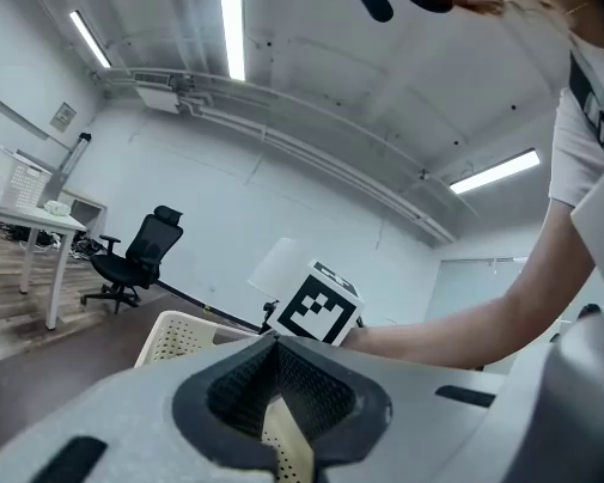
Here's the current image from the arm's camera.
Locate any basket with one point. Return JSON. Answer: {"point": [178, 332]}
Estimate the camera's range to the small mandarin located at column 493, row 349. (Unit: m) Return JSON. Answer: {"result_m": null}
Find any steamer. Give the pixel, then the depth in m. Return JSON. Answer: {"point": null, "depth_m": null}
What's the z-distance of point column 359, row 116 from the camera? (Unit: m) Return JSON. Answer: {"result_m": 2.66}
